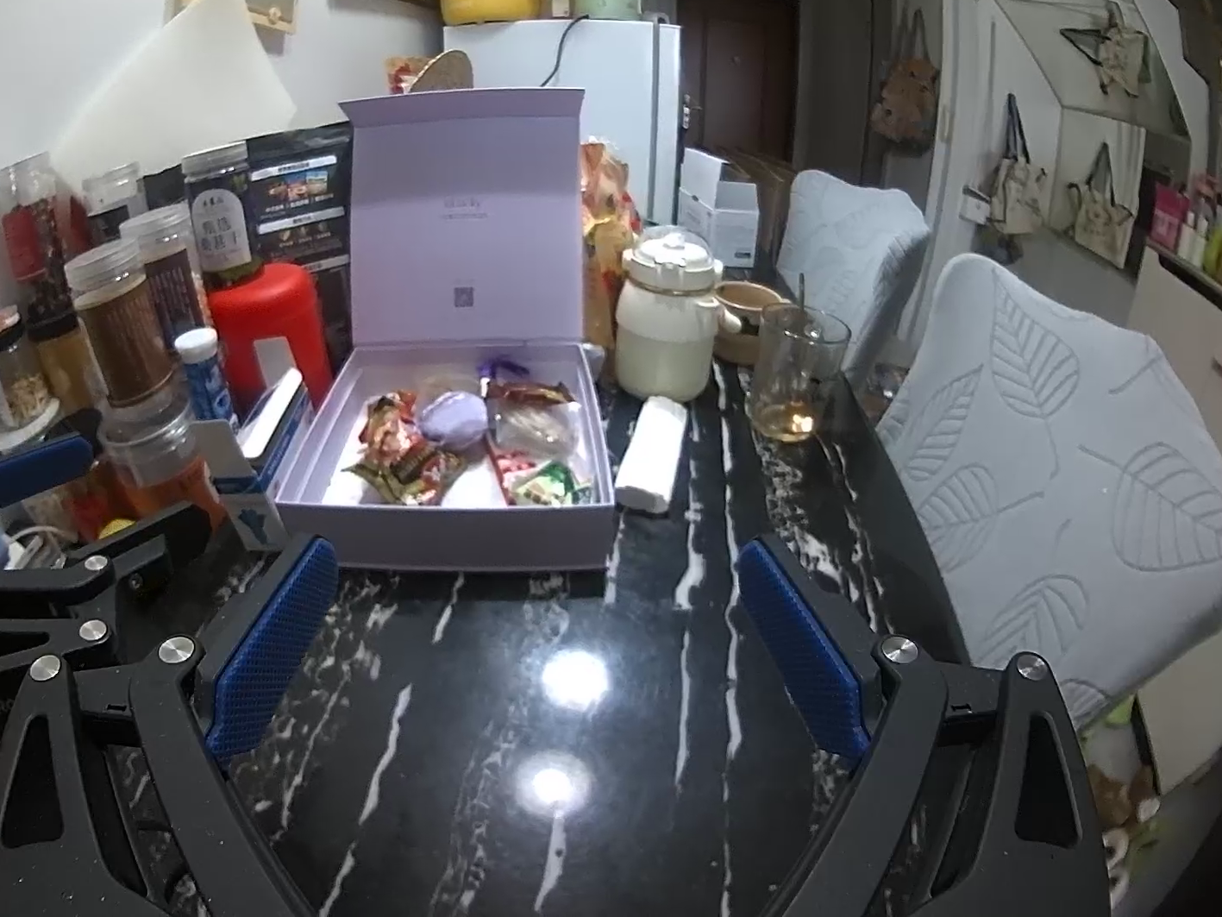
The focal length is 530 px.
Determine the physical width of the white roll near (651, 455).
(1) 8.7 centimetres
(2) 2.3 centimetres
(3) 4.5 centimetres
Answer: (3) 4.5 centimetres
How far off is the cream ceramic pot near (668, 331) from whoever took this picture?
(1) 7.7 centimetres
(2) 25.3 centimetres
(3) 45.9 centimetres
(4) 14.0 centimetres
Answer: (3) 45.9 centimetres
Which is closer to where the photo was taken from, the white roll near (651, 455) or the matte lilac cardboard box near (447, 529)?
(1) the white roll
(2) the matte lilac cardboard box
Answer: (2) the matte lilac cardboard box
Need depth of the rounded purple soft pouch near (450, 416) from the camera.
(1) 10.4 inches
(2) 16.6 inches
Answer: (2) 16.6 inches
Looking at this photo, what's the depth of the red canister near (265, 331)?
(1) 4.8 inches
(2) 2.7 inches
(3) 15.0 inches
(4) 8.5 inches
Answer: (3) 15.0 inches
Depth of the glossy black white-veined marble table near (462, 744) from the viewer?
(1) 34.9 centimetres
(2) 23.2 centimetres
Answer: (2) 23.2 centimetres
